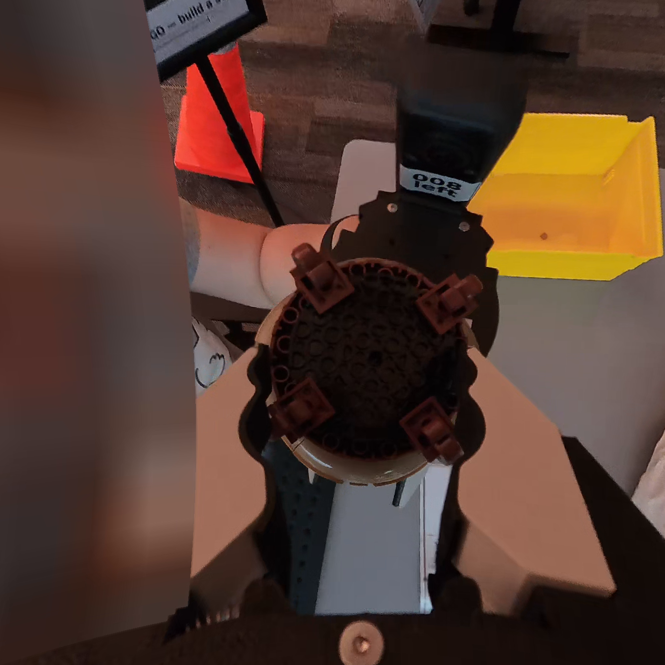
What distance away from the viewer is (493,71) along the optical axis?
0.450ft

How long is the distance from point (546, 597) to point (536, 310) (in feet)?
1.980

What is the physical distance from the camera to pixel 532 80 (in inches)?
61.61

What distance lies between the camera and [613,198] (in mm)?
591

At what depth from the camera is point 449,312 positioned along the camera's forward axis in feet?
0.463

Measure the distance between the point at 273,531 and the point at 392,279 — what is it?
10.4 cm

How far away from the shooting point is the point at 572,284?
0.582 m

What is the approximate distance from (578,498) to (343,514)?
1.692 feet

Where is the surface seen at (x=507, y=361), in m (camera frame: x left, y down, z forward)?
(-0.269, 0.047, 0.560)

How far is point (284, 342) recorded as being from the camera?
0.149 meters

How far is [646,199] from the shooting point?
51.7 centimetres

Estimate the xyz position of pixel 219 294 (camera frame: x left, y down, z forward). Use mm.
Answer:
(137, -42, 505)

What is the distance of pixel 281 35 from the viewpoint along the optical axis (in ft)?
5.888

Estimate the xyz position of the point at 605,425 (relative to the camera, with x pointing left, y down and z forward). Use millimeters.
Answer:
(-400, 138, 511)

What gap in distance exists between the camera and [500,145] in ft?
0.481

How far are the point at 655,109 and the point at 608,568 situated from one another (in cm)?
202.6
